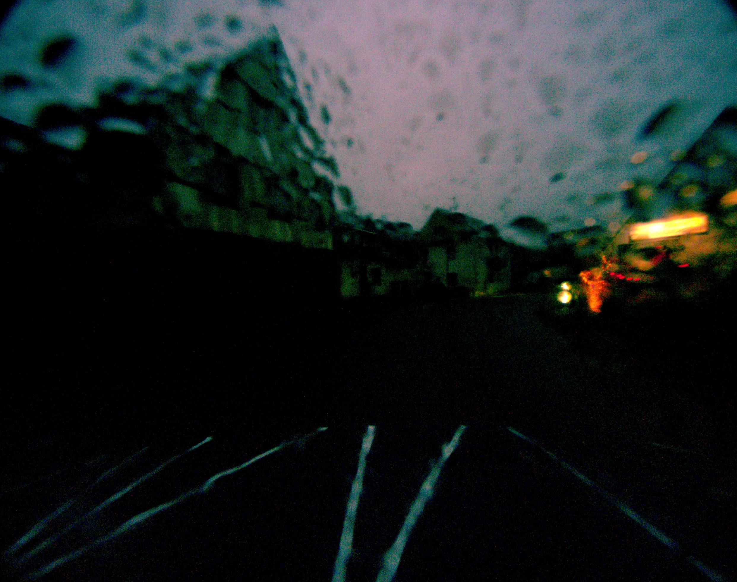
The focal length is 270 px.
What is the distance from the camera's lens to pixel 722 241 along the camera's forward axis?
9.81m

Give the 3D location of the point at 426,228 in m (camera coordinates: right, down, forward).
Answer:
(7.39, -7.98, 34.41)

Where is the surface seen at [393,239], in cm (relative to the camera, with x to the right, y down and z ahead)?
(273, -580, 3011)

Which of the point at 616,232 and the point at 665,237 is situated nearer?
the point at 665,237

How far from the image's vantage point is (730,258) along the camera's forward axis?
31.8 feet

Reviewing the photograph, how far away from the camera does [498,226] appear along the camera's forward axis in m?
34.4

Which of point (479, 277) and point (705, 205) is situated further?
point (479, 277)

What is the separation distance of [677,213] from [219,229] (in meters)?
16.5

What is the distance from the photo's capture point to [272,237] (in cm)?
784

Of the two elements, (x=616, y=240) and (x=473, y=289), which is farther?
(x=473, y=289)

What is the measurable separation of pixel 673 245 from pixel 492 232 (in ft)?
78.0

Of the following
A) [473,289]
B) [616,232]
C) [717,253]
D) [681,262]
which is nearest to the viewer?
[717,253]

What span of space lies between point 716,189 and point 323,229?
1501cm

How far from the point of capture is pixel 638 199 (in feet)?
37.7

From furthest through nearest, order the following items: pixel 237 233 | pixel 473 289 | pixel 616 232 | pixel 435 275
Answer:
1. pixel 435 275
2. pixel 473 289
3. pixel 616 232
4. pixel 237 233

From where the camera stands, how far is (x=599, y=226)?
4386 centimetres

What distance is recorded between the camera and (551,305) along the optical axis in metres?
17.7

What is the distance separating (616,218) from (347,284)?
1450cm

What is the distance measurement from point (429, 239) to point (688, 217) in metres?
24.6

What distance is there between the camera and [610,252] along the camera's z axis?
12609mm

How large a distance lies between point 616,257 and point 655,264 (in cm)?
134

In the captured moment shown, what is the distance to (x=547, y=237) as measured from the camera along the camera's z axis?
50643 millimetres

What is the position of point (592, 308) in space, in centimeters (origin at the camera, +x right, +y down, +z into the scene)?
(1227, 97, 1465)
